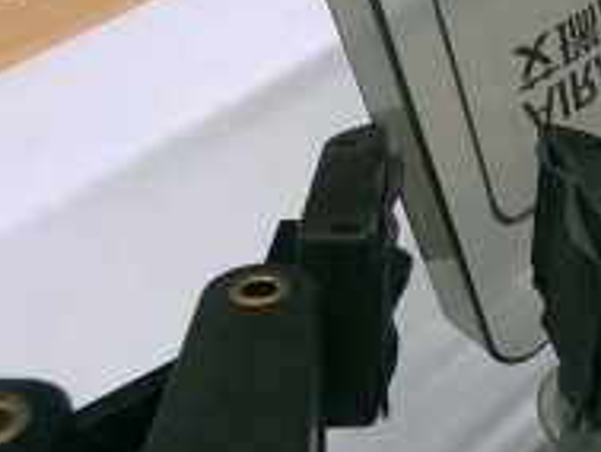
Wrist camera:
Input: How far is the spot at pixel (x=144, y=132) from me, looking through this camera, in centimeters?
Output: roughly 20.8 centimeters
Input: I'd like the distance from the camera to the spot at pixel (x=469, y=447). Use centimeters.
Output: roughly 12.8 centimeters
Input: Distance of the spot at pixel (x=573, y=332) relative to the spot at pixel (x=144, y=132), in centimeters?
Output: roughly 15.4 centimeters
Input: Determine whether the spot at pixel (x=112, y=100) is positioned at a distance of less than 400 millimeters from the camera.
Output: yep
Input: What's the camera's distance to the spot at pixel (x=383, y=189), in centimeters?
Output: roughly 8.9 centimeters
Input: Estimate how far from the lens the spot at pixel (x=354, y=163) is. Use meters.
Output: roughly 0.094 meters
